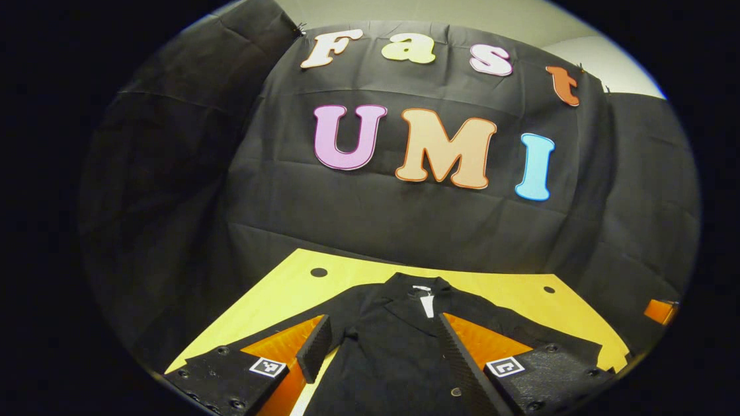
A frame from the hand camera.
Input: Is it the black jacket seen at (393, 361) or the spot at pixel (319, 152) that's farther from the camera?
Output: Looks like the spot at pixel (319, 152).
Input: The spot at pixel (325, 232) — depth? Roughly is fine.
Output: 81 cm.
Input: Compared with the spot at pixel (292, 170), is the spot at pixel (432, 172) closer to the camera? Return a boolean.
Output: true
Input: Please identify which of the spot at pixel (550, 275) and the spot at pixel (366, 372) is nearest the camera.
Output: Going with the spot at pixel (366, 372).
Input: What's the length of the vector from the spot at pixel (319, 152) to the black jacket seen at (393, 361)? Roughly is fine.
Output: Somewhere around 79 cm.
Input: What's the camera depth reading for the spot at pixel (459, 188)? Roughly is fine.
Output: The camera is 68 cm from the spot at pixel (459, 188).
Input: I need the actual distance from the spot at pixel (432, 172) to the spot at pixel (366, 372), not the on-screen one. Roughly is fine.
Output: roughly 67 cm
